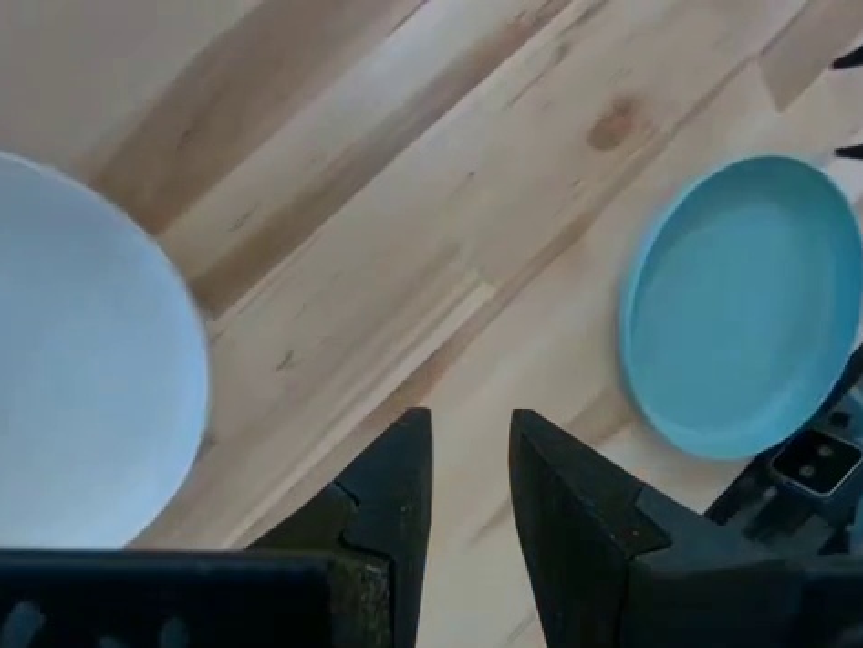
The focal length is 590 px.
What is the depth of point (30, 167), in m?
0.225
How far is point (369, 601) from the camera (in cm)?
3.7
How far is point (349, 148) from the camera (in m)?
0.278
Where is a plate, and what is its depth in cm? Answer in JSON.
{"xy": [745, 280], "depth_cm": 37.1}
